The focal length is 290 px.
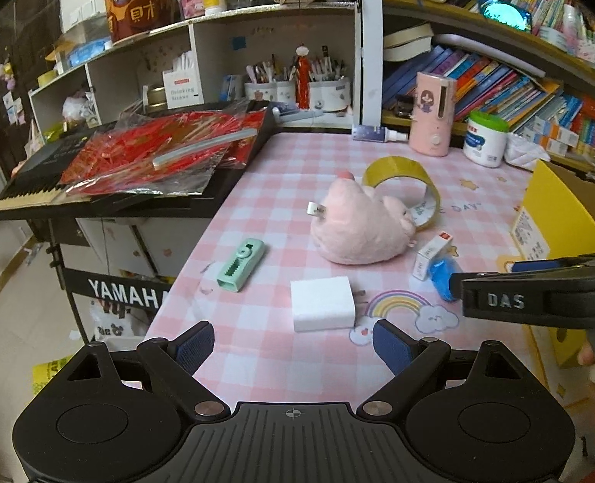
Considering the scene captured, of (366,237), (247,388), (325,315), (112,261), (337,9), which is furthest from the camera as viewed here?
(112,261)

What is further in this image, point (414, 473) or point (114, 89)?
point (114, 89)

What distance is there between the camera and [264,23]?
71.2 centimetres

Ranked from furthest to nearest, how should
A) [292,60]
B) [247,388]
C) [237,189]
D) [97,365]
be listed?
[292,60] → [237,189] → [247,388] → [97,365]

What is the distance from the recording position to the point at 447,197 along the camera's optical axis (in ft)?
1.329

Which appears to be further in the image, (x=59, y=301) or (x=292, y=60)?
(x=59, y=301)

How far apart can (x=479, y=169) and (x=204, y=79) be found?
699mm

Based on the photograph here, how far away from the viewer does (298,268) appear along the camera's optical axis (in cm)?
30.4

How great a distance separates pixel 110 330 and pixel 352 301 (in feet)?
3.826

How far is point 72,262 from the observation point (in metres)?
1.472

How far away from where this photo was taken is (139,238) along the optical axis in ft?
3.410

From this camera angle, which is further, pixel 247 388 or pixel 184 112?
pixel 184 112

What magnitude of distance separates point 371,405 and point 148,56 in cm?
118.5

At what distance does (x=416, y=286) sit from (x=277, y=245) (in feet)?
0.532

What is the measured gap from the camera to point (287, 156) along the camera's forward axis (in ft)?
1.730

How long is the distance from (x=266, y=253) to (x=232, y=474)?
288mm

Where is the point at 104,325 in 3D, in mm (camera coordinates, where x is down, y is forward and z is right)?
(348, 986, -826)

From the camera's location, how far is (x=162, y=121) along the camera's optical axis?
0.565 m

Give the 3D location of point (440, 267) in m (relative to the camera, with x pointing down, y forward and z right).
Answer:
(0.025, 0.262, 0.143)

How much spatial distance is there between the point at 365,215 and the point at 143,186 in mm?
300

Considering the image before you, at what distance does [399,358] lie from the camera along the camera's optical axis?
108mm

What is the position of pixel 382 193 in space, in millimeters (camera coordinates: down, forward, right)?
(-74, 417, 127)

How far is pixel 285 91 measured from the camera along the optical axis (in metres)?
0.747
